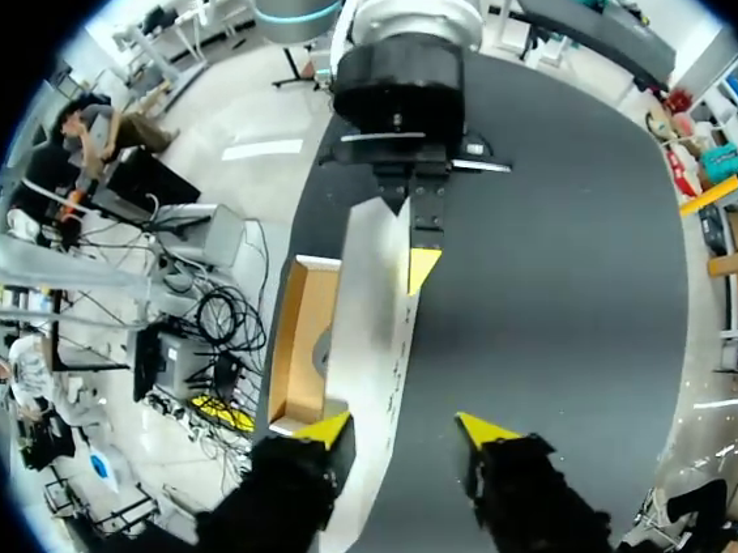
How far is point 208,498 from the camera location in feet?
3.265

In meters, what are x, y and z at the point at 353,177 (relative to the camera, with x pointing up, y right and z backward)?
(0.136, -0.024, -0.358)

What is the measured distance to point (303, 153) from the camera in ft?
4.281

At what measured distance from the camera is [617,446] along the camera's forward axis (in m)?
0.220

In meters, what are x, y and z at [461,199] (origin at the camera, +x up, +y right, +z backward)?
(0.102, 0.117, -0.331)

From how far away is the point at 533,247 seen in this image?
0.305 metres

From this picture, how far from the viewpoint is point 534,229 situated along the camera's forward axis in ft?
1.018

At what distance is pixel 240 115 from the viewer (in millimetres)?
1505

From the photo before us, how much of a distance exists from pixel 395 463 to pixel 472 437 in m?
0.257

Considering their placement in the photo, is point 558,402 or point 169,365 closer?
point 558,402

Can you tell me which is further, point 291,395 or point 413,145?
point 291,395

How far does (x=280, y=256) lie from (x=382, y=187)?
965 millimetres

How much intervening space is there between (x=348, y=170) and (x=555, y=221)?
0.970 feet

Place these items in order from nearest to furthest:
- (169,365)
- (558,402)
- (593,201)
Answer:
(558,402) → (593,201) → (169,365)

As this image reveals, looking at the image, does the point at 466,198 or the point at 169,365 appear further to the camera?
the point at 169,365

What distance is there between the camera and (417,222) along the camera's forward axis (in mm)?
180

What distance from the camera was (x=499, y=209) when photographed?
322 millimetres

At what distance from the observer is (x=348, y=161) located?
0.582 feet

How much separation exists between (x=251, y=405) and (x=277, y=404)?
0.873 metres

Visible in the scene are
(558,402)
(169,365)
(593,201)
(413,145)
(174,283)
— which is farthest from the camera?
(174,283)

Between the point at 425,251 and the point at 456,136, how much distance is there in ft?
0.274

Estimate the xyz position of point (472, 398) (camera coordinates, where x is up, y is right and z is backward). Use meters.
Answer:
(-0.139, 0.118, -0.278)

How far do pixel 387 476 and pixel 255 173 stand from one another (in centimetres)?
147.2
